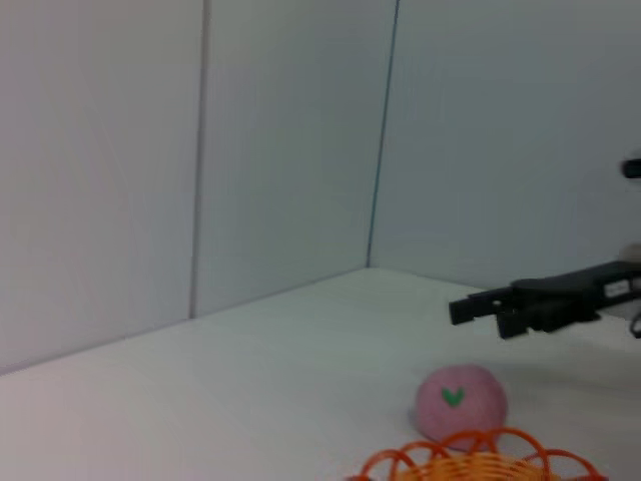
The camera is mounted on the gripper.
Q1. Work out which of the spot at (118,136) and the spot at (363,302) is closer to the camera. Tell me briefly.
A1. The closer one is the spot at (118,136).

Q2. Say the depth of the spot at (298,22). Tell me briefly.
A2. I'd say 70.2cm.

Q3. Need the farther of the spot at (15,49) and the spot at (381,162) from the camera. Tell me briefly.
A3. The farther one is the spot at (381,162).

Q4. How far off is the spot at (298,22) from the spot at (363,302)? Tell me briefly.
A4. Looks like 34.2cm.

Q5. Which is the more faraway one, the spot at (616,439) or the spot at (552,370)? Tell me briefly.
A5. I'd go with the spot at (552,370).

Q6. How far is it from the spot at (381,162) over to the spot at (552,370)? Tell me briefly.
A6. They're about 42.4cm apart.

